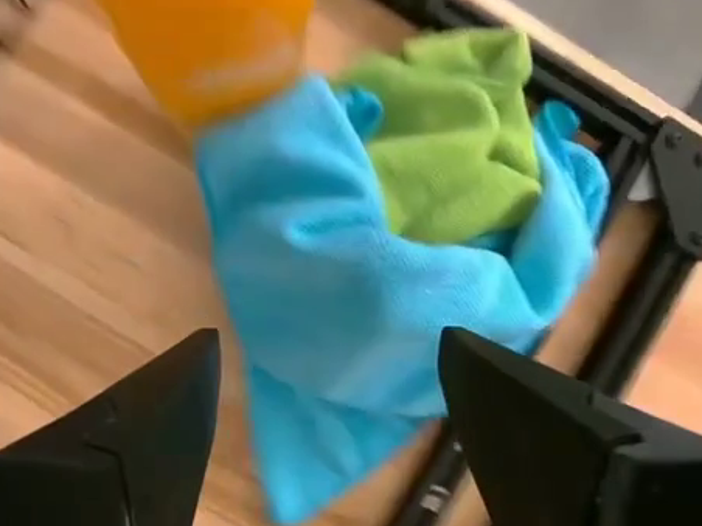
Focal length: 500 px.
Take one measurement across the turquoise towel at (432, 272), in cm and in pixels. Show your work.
Real size ≈ 17.9 cm
Endpoints: (232, 316), (593, 237)
Size in the image = √((593 − 232)² + (316 − 237)²) = 370 px
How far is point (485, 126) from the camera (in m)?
0.245
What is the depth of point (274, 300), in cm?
23.3
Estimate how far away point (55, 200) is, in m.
0.291
